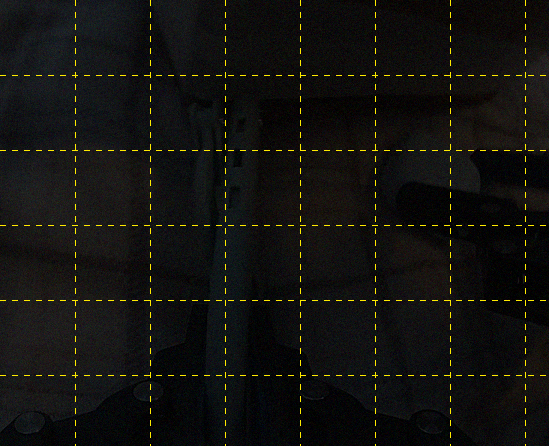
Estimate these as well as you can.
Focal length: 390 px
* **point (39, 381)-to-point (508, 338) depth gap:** 5.8 centimetres
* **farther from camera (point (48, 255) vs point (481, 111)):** Point (481, 111)
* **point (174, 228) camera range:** 11.4 centimetres
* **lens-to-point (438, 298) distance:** 14.3 centimetres
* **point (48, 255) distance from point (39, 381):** 3.6 centimetres
